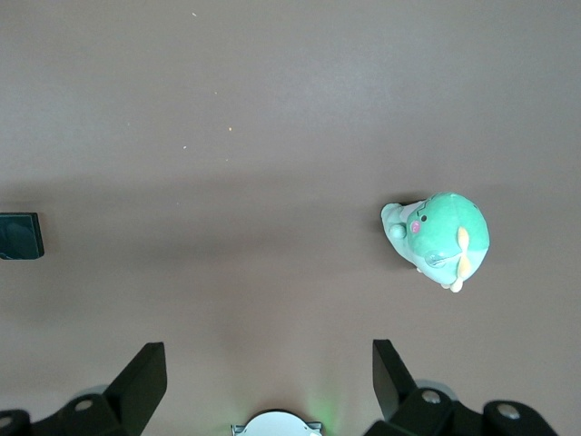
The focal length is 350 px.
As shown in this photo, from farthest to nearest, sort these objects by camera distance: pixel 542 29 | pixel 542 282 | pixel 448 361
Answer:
pixel 448 361, pixel 542 282, pixel 542 29

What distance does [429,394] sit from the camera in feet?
0.338

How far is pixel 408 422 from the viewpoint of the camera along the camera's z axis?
9.2cm

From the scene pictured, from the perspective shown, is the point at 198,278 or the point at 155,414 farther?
the point at 155,414

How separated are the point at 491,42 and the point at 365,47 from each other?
7.64 inches

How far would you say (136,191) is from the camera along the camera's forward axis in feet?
1.989

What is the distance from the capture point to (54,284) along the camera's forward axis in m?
0.655

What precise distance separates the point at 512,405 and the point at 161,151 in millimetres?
591

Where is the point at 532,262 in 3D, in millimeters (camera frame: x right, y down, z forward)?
(432, 77, 628)

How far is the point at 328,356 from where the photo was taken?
68.6cm

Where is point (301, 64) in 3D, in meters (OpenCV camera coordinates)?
(0.014, -0.244, 0.549)

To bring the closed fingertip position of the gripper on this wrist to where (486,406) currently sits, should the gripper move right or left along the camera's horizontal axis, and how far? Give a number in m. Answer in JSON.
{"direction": "right", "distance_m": 0.066}

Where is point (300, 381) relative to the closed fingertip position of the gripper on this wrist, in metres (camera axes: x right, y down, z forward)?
(0.027, 0.266, 0.538)

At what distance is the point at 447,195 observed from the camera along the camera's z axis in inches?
17.83

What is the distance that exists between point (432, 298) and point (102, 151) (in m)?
0.641

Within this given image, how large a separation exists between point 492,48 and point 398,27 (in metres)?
0.150

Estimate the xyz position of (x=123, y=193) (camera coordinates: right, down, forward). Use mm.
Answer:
(-293, -46, 607)

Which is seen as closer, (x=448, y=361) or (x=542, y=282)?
(x=542, y=282)

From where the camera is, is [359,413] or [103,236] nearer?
[103,236]

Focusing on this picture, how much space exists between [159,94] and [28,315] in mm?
501

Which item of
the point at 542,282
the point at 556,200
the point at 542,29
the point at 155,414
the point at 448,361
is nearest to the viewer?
the point at 542,29

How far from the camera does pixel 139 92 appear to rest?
0.564 meters

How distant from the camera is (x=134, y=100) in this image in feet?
1.861

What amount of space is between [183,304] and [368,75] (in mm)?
517

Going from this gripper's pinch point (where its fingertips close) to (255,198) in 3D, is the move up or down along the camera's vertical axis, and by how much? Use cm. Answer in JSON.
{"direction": "up", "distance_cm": 9.6}

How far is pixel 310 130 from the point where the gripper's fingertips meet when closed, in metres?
0.461

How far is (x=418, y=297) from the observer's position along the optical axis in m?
0.650
